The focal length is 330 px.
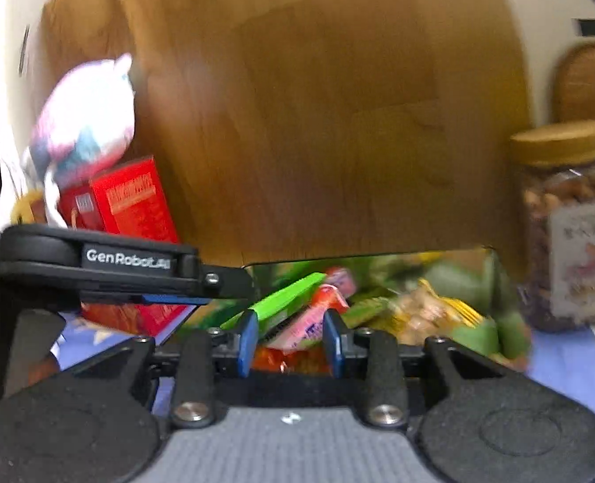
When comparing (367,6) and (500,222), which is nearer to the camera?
(367,6)

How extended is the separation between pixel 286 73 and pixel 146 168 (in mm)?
194

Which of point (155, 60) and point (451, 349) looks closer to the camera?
point (451, 349)

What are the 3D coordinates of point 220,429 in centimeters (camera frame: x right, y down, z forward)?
(-1.4, 3.4, 5.2)

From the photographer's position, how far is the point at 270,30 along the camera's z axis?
0.274 m

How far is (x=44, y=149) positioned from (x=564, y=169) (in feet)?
1.526

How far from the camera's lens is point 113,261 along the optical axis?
11.0cm

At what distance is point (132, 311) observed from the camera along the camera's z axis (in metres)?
0.349

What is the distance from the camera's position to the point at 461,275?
0.714 feet

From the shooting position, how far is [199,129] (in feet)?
1.167

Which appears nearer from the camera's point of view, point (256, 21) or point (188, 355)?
point (188, 355)

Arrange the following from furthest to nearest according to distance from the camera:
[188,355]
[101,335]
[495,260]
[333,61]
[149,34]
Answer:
[101,335]
[149,34]
[333,61]
[495,260]
[188,355]

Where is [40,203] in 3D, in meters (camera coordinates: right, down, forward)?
(-0.356, -0.052, 0.352)

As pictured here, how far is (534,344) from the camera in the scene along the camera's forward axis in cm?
19.8

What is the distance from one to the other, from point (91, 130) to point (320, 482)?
14.17 inches

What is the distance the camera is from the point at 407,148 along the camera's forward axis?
289 millimetres

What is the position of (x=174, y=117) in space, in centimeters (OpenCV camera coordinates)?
(-14.9, -15.1, 36.0)

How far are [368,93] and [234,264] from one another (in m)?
0.269

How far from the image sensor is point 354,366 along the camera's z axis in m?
0.091

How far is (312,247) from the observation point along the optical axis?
37.7cm

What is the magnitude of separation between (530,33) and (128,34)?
0.461 m

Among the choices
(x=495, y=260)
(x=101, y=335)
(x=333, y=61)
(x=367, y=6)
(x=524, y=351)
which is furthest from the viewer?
(x=101, y=335)

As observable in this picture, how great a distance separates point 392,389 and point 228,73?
337 millimetres
